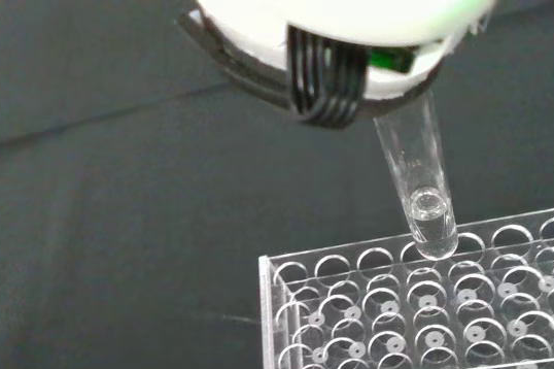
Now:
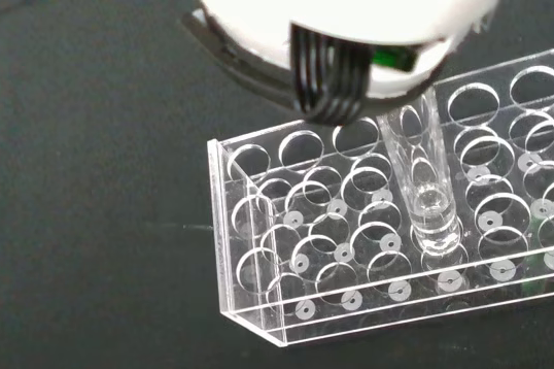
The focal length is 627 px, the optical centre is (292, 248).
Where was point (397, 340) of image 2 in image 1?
out of view
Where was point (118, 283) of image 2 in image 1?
[166, 362]
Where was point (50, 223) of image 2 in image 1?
[110, 305]
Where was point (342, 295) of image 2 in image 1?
out of view
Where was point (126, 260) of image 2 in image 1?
[173, 342]
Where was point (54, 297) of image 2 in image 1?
out of view
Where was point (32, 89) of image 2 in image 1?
[100, 191]
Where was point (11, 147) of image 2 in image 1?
[79, 239]
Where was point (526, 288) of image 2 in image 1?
out of view
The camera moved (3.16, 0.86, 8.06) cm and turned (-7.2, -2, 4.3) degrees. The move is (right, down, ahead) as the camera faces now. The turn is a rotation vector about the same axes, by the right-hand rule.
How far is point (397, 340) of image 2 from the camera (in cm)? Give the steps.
In image 1: out of view, so can't triangulate
Depth: about 30.0 cm
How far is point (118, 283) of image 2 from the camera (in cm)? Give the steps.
In image 1: (166, 362)
Lens distortion: small
Without the rotation = (166, 362) rotated by (7.2, 2, -4.3) degrees = (196, 290)
Parallax in x = 196 - 118 = 78 px
Pixels from centre = 196 - 292 = -96 px
Depth = (focal length * move right - pixels from centre * move ahead) / parallax = (627 * 3.16 - (-96) * 8.06) / 78 = (1981.32 - (-773.76)) / 78 = 2755.08 / 78 = 35.3 cm
